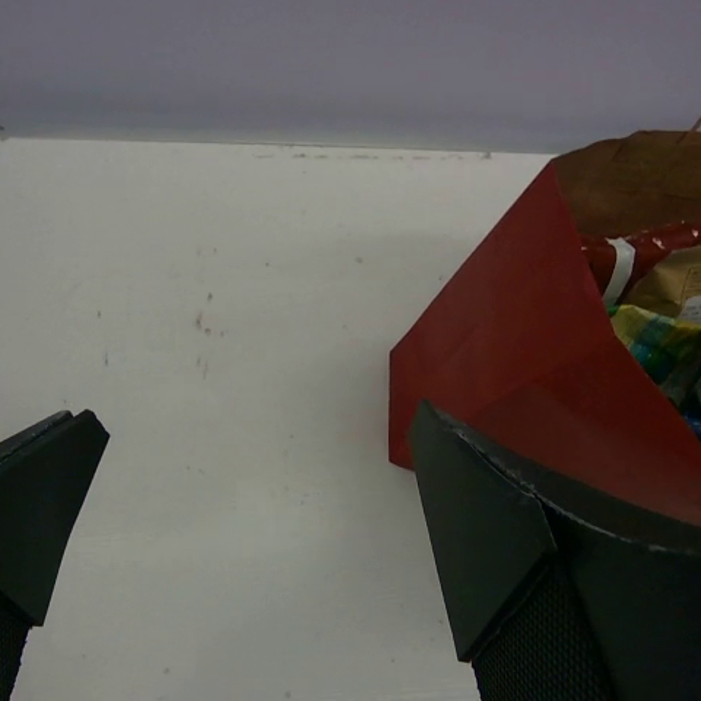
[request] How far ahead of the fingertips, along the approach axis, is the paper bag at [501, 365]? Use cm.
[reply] It's 14.7 cm.
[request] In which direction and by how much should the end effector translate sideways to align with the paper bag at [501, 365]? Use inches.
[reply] 5.9 in right or so.
